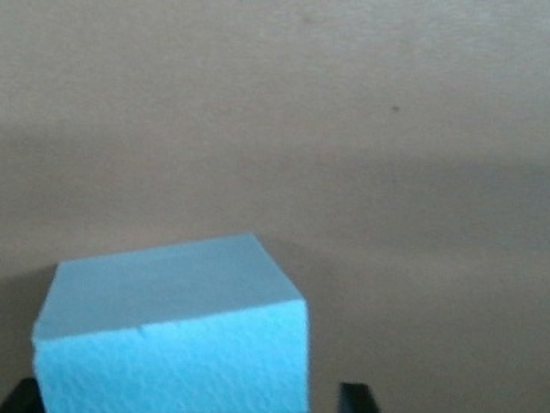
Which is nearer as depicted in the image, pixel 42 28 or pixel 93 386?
pixel 93 386

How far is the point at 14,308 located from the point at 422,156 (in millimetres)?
132

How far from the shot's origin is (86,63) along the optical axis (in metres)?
0.159

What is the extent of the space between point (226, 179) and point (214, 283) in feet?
0.129

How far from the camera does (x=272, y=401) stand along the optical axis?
5.21 inches

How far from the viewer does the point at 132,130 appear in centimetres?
16.3

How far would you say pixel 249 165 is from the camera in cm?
17.3

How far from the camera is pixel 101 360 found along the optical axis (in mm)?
121

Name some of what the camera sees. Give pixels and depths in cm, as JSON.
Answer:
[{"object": "blue block", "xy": [174, 396], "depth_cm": 12.7}]

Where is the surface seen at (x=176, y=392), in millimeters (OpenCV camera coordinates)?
(-21, 40, 126)

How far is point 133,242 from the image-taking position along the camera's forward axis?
0.565 ft

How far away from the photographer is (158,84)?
0.539 ft

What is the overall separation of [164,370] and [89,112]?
7.7cm

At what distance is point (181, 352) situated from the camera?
0.410 ft

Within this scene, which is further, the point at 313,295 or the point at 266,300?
the point at 313,295

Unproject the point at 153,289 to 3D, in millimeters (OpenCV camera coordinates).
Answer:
(-29, 20, 141)

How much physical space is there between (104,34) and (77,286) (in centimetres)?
6.8
